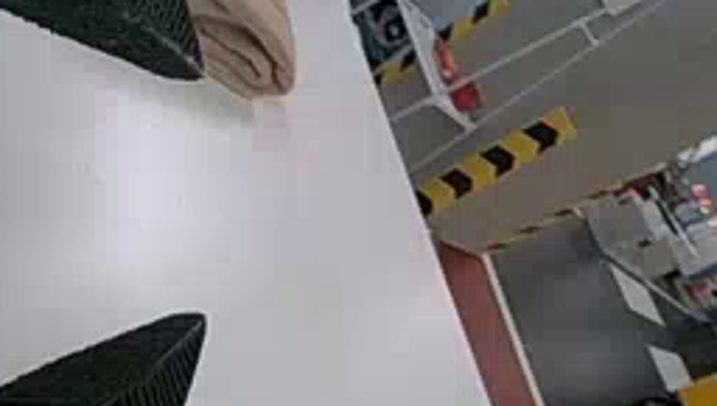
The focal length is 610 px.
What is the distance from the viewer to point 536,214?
9.153 feet

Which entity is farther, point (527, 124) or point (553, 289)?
point (553, 289)

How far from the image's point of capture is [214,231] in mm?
357

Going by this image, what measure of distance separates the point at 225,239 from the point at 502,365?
8.434ft

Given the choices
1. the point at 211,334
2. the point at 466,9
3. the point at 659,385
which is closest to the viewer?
the point at 211,334

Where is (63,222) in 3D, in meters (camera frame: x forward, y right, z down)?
(0.287, -0.130, 0.009)

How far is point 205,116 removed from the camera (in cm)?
40.2

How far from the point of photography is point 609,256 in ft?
21.615

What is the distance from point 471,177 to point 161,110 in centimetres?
207.3

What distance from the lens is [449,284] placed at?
2.658 meters

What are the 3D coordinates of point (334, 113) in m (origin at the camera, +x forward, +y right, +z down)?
(0.538, -0.019, -0.079)

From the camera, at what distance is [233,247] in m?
0.361

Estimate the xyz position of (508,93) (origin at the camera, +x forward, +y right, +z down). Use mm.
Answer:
(2337, 591, -430)

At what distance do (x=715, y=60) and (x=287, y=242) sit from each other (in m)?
2.143

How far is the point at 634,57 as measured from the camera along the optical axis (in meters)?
2.060

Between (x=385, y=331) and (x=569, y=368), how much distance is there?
3428 millimetres

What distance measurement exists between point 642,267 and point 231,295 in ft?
27.168

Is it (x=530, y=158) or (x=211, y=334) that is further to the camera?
(x=530, y=158)

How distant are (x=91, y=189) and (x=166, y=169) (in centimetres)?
5.2

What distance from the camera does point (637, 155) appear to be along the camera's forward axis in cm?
251.0

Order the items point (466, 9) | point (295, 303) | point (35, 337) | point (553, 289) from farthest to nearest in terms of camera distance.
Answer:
point (553, 289) → point (466, 9) → point (295, 303) → point (35, 337)

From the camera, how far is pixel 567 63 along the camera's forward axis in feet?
6.971

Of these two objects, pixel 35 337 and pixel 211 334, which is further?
pixel 211 334
